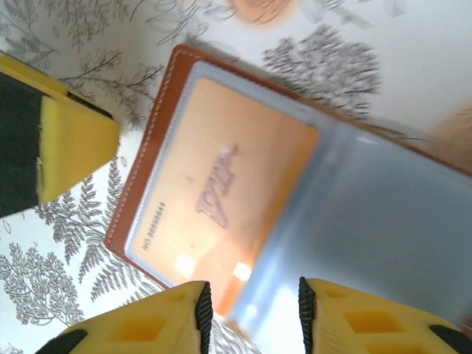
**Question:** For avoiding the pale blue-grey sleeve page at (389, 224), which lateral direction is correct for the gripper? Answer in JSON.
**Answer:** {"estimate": "left"}

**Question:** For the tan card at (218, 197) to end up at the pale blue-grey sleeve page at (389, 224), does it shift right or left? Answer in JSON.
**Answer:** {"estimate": "right"}

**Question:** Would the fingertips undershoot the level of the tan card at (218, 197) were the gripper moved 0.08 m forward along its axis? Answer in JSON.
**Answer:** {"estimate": false}

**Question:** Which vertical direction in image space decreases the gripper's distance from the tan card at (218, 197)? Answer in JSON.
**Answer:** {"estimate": "up"}

